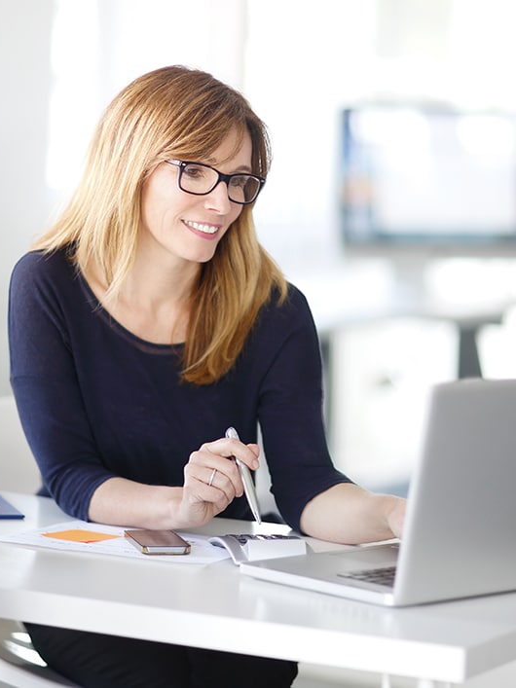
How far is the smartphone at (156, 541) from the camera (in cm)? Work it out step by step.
Opposite edges: (128, 541), (188, 543)
Physical size across the view ~ 6.9 cm
Size in pixels = sqrt((188 - 128)**2 + (543 - 541)**2) = 60 px
Focal length ~ 2270 px
Distance from the camera = focal length * physical size / size in pixels = 2270 * 6.9 / 60 = 261.1 cm
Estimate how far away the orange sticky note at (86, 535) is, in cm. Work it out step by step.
Opposite edges: (42, 535), (121, 535)
Physical size across the view ~ 9.3 cm
Size in pixels = 121 - 42 = 79 px
Distance from the camera = focal length * physical size / size in pixels = 2270 * 9.3 / 79 = 267.2 cm
